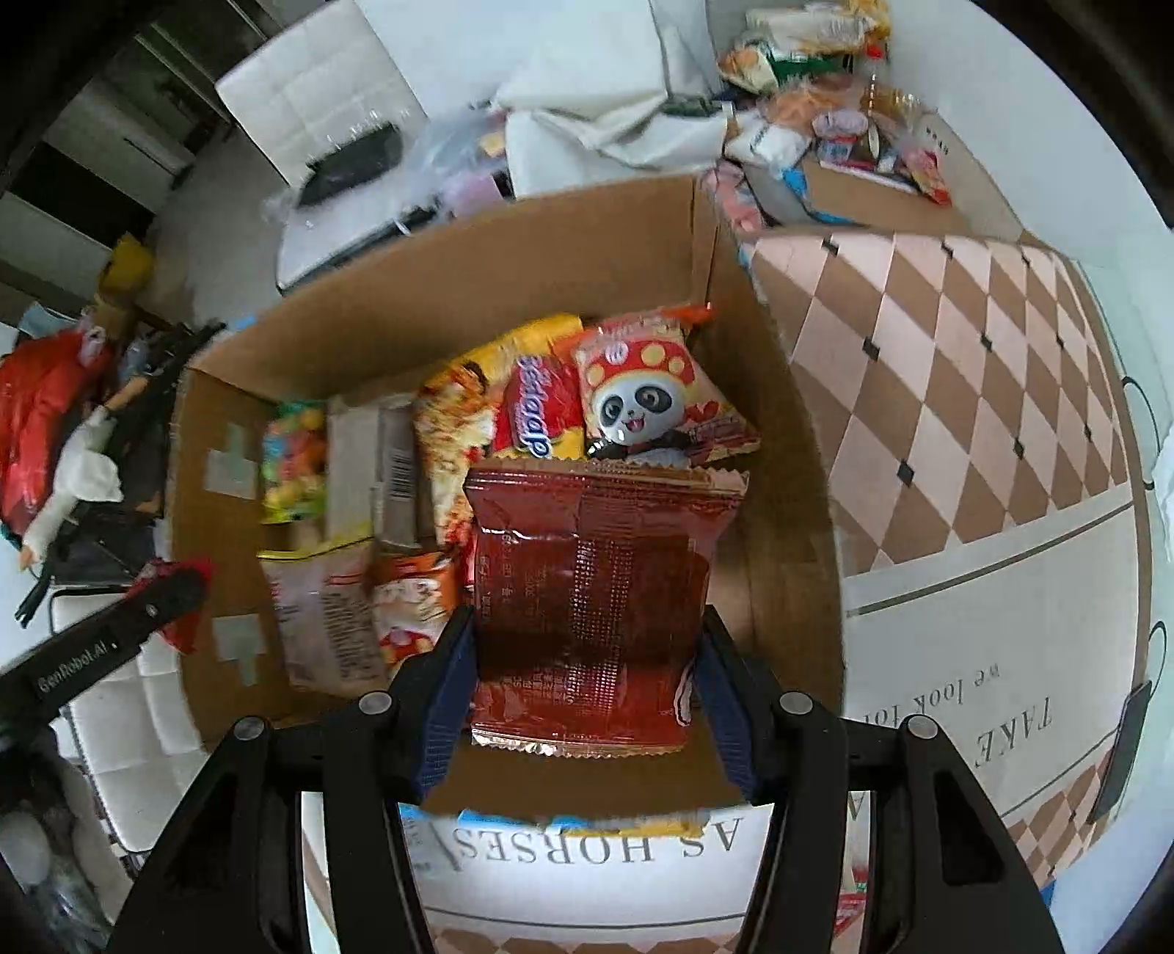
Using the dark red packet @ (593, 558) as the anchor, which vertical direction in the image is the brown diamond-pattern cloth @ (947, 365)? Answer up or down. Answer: up
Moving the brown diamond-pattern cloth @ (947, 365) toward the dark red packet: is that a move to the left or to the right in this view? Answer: left
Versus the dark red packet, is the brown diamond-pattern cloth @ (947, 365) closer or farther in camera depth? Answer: farther
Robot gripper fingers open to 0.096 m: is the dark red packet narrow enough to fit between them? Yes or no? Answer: yes
